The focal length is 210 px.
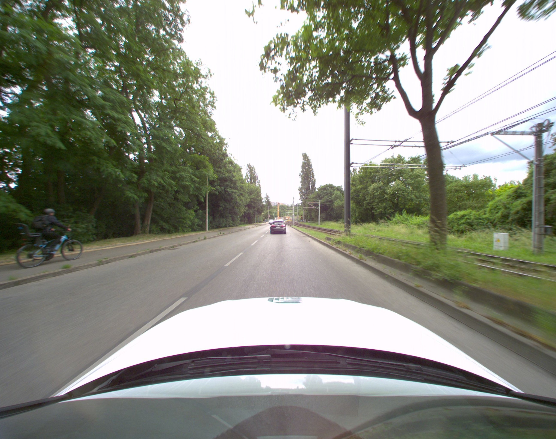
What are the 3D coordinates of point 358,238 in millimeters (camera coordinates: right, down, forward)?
(3337, 845, 9006)

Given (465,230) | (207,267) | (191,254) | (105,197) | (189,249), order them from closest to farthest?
(207,267)
(191,254)
(189,249)
(105,197)
(465,230)

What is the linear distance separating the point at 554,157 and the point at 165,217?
29.5m

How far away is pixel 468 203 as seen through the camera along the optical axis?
2895 cm

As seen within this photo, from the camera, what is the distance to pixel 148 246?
1163 cm

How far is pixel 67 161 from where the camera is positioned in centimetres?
1076

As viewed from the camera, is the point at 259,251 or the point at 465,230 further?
the point at 465,230

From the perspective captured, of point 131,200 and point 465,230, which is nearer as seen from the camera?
point 131,200

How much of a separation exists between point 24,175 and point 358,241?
16.3 meters

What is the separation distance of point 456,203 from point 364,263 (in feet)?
111

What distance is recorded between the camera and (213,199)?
113 feet

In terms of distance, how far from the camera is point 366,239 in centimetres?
918

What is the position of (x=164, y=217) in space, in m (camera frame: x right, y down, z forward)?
(-10.09, -0.09, 17.84)

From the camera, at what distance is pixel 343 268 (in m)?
6.50

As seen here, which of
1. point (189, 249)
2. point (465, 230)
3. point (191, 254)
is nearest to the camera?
point (191, 254)

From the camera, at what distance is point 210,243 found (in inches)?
580

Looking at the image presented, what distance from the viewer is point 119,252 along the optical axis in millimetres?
9443

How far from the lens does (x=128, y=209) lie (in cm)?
1558

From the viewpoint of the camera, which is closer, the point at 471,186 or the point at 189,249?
the point at 189,249

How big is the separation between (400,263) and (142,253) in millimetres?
10714

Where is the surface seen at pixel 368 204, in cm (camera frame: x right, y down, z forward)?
(1620, -253, 3885)

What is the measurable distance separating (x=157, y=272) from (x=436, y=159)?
877 centimetres

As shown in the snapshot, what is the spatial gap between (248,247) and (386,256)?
24.8ft
